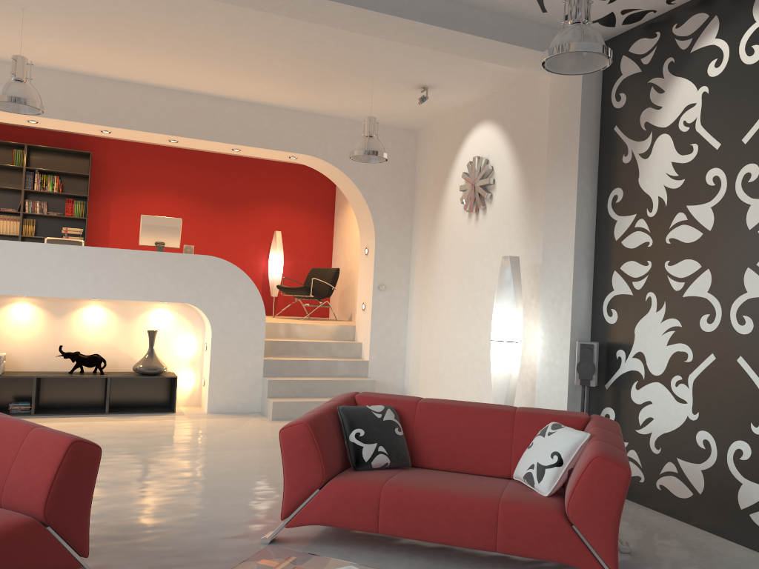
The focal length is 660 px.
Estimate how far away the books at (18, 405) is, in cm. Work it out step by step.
Edge pixels: (9, 406), (30, 405)
Physical size ≈ 22.2 cm
Apparent size = √((30 - 9)² + (406 - 405)²) = 21 px
Depth = focal length · physical size / apparent size = 660 · 22.2 / 21 = 697.7 cm
